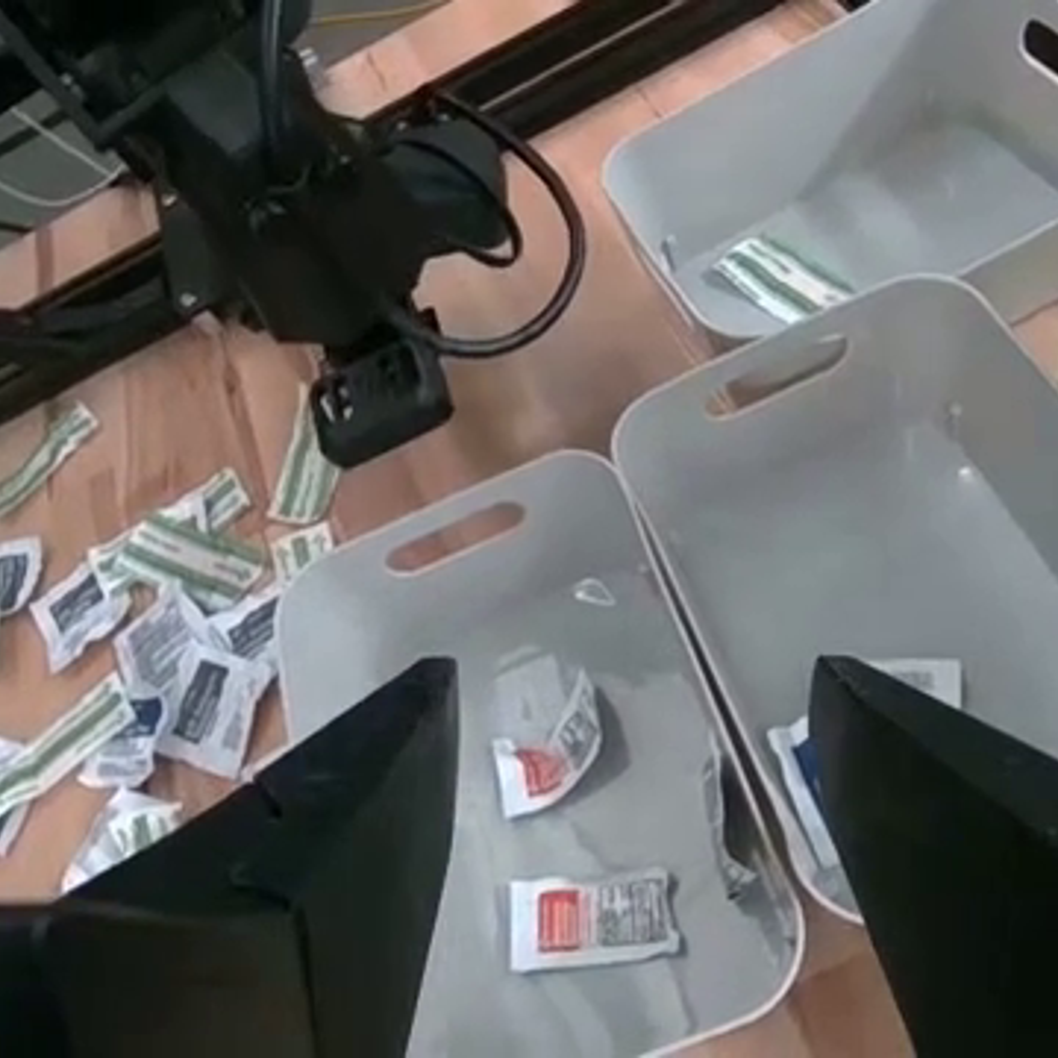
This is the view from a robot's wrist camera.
<question>how long the small white packet at pixel (583, 924) is in mm? No need to be exact. Just the number.</question>
<answer>57</answer>
